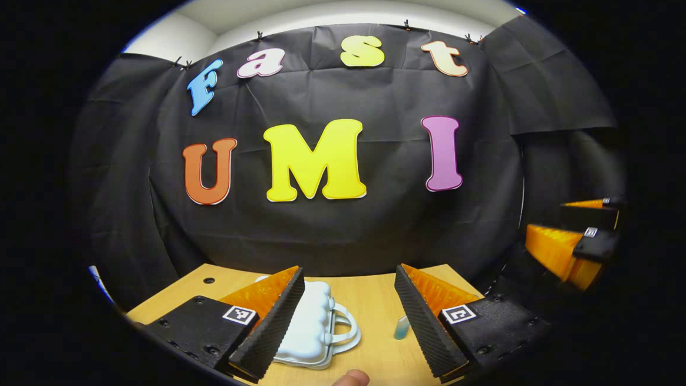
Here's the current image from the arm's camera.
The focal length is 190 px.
1. How much distance separates the camera from the spot at pixel 472,124?
53.9 cm.
2. Does the spot at pixel 511,161 fall at a range of less than 20 cm from the camera? Write 1 for yes and 0 for no.
0
3. How far does the spot at pixel 344,262 lie from the point of view of this shot?
61.1 cm.
4. If I'm looking through this camera, how far away is the spot at pixel 311,161?
57.1 cm.
5. From the spot at pixel 344,262, how far is the spot at pixel 422,152?
49.9 cm.
6. I need the actual distance from the spot at pixel 253,247 to the spot at pixel 511,161, not the on-screen one.
108.0 cm.
